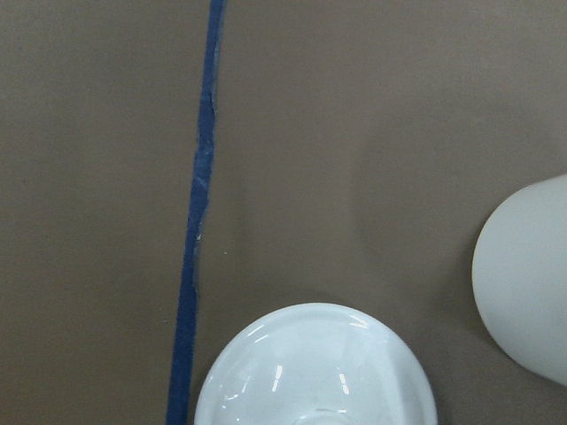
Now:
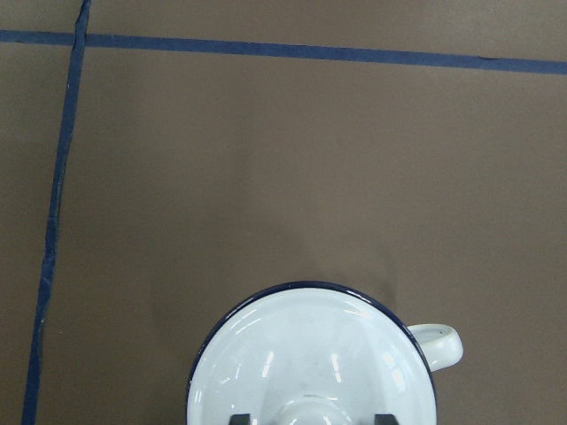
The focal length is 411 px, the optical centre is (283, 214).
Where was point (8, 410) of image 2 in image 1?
[152, 367]
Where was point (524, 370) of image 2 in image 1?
out of view
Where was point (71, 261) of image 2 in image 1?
[236, 155]
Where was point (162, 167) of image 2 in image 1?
[355, 31]
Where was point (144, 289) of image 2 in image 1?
[342, 193]
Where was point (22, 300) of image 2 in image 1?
[167, 210]
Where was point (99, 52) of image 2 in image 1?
out of view
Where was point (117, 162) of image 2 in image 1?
[293, 23]
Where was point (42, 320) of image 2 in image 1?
[198, 237]
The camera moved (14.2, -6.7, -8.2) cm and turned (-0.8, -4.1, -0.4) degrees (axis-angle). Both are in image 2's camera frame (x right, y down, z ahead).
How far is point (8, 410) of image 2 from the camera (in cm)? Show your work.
Same point in image 1: (152, 367)
Lens distortion: small
With the camera's turn undone = (152, 367) rotated by (0.8, 4.1, 0.4) degrees = (183, 357)
Parallax in x = 183 - 8 = 175 px
Pixels from centre = 183 - 283 = -100 px
Depth = (focal length * move right - pixels from centre * move ahead) / parallax = (411 * 14.2 - (-100) * (-8.2)) / 175 = (5836.2 - 820) / 175 = 5016.2 / 175 = 28.7 cm
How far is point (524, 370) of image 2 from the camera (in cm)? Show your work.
Same point in image 1: out of view, so can't triangulate
Depth by eye ≈ 27.6 cm
